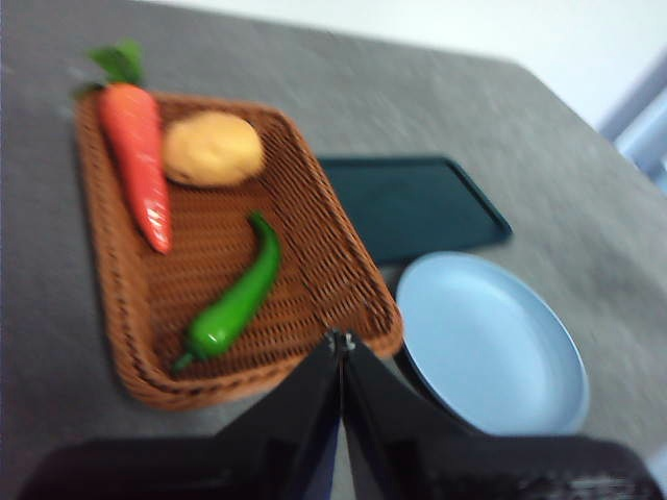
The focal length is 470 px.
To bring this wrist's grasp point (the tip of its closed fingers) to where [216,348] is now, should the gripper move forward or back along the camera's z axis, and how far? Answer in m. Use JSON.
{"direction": "forward", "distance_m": 0.176}

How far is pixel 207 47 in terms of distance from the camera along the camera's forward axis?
0.615 metres

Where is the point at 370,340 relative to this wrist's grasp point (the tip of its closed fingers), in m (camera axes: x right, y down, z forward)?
(0.021, 0.037, 0.203)

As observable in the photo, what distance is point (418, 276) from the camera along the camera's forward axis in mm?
464

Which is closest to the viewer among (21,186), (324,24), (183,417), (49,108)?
(183,417)

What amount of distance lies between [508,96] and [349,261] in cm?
69.4

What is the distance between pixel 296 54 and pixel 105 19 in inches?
9.93

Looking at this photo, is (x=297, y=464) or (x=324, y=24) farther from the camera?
(x=324, y=24)

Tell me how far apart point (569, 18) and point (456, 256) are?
0.835m

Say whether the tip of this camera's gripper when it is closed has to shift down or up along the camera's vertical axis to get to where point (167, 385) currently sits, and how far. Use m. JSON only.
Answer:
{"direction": "down", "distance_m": 0.045}

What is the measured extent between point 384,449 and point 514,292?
0.469 metres

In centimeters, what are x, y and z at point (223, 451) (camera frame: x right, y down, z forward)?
(-1.4, 2.3, 5.5)

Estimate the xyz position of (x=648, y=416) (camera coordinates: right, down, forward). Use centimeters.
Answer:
(31.4, 16.9, 48.4)

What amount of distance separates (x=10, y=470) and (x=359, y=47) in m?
0.747

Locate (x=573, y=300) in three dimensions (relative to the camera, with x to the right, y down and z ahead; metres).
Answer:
(0.276, 0.059, 0.565)

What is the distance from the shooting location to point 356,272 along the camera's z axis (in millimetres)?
382

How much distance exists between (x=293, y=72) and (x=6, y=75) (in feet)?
1.109

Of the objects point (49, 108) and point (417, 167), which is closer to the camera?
point (49, 108)

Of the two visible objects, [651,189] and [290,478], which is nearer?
[290,478]

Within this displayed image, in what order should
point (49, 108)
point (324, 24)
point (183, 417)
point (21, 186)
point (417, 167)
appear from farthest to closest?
point (324, 24)
point (417, 167)
point (49, 108)
point (21, 186)
point (183, 417)

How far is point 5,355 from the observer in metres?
0.292

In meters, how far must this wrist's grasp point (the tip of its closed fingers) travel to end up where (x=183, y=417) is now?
0.220

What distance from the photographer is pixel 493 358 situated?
448 mm

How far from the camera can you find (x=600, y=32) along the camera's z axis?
1.105 metres

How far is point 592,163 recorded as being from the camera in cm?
86.4

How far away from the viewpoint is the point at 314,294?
401mm

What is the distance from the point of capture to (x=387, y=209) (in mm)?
535
